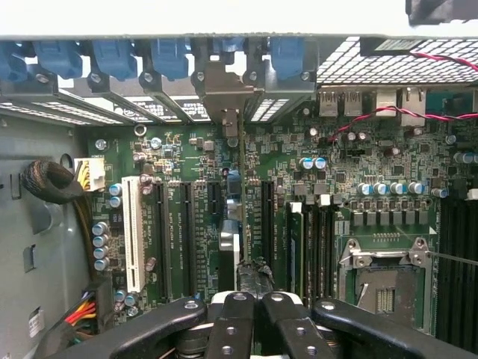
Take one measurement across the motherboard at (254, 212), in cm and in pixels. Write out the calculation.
Actual size ≈ 27.3 cm
Edges: (92, 207), (439, 218)
Size in pixels = √((439 - 92)² + (218 - 207)²) = 347 px
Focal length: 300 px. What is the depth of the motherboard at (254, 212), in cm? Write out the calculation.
Depth = focal length × actual size / size in pixels = 300 × 27.3 / 347 = 23.6 cm
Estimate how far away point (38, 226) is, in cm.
17.6
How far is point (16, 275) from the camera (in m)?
0.157
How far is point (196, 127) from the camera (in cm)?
22.3
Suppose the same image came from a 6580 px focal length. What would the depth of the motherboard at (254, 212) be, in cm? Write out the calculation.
Depth = focal length × actual size / size in pixels = 6580 × 27.3 / 347 = 517.7 cm
